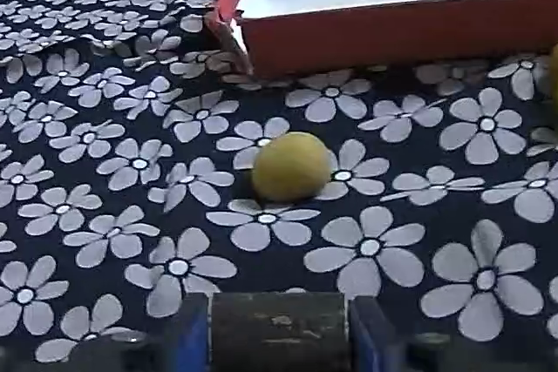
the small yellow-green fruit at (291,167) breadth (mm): 30
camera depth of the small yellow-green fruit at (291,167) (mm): 236
